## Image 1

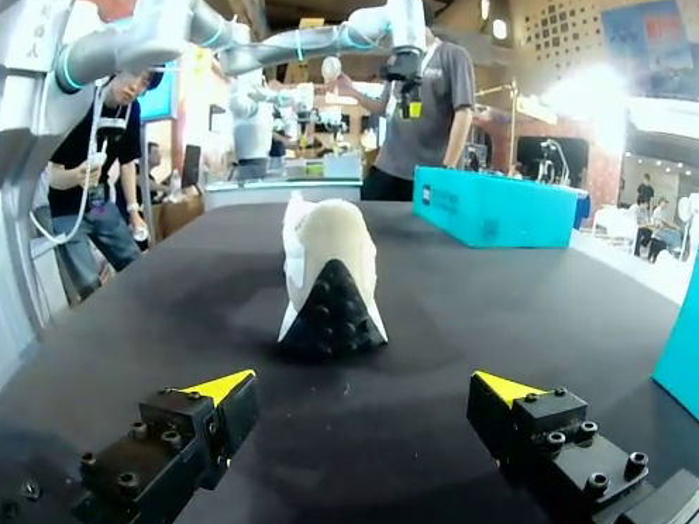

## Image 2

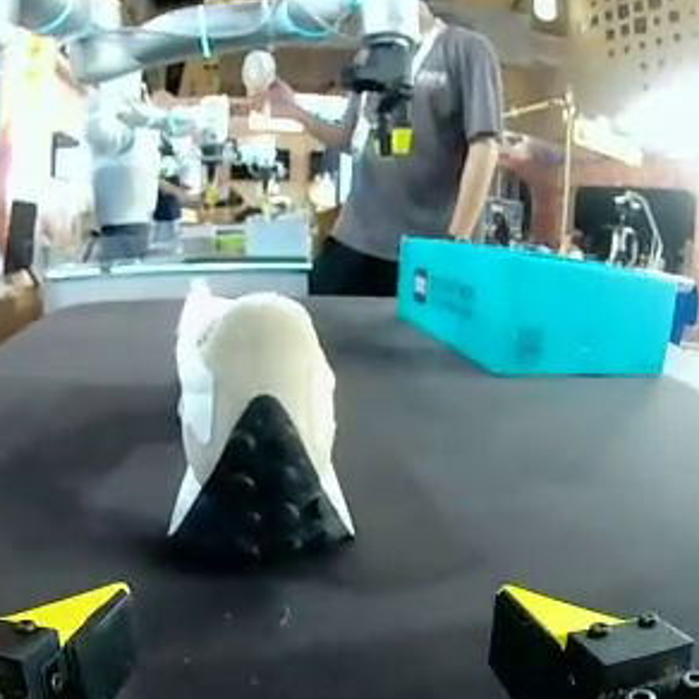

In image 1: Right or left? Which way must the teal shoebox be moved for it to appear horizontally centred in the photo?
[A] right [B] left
B
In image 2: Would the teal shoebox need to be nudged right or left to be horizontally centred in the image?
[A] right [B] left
B
